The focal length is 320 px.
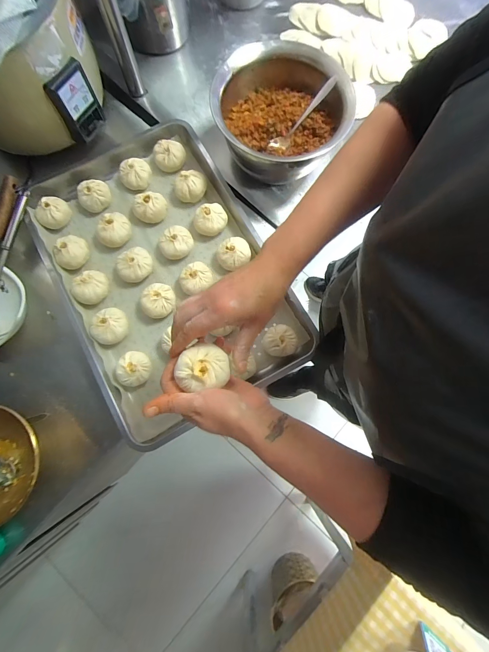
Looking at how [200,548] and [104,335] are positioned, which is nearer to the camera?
[104,335]

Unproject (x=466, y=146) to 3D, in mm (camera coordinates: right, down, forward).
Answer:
(136, -111, 194)

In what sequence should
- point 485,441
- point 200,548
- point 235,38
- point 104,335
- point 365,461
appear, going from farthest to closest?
point 200,548, point 235,38, point 104,335, point 365,461, point 485,441

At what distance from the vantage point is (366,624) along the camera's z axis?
0.596 meters

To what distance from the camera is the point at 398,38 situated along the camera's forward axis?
30.25 inches

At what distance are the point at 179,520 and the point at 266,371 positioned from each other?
39.71 inches

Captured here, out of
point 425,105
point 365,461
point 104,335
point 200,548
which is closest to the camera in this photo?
point 425,105

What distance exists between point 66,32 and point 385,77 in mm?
683

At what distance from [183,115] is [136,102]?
0.113 meters

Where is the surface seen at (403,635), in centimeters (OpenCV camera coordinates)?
(29.8, 58.0, 59.1)

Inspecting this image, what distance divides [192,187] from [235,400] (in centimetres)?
48.3

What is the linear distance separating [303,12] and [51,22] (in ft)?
1.981

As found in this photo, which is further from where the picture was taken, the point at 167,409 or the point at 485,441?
the point at 167,409

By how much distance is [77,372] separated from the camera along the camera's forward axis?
0.619m

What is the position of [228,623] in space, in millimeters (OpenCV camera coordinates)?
(-60, 1135, 1202)

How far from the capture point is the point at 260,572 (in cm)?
121.5

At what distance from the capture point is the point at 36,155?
66.0cm

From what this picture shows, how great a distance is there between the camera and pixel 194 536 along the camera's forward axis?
127.0 cm

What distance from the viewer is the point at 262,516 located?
4.339 ft

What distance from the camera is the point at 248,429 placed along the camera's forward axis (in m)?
0.329

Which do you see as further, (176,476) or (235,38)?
(176,476)

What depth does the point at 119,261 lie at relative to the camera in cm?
61.1

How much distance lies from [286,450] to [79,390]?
0.469 metres
